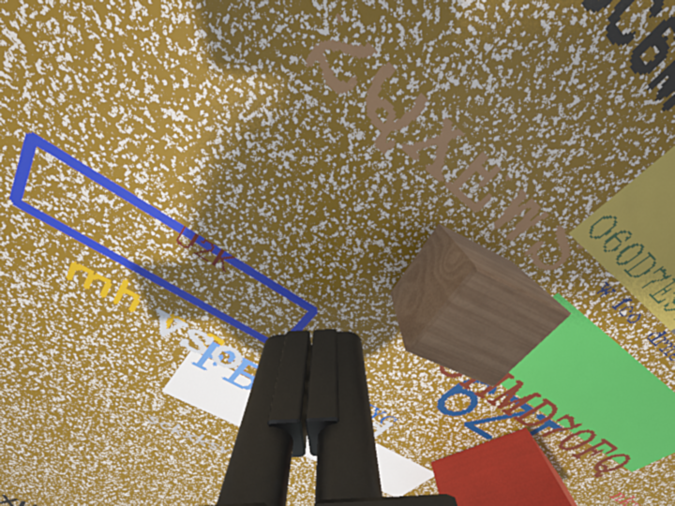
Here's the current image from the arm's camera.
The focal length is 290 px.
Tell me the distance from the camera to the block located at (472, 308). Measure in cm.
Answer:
Roughly 7.3 cm from the viewpoint.
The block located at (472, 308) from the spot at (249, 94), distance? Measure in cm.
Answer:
About 8.3 cm, straight-line.
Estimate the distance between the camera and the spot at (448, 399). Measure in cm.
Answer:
13.2 cm, roughly.
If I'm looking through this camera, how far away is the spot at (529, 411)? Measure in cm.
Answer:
Somewhere near 13.5 cm.
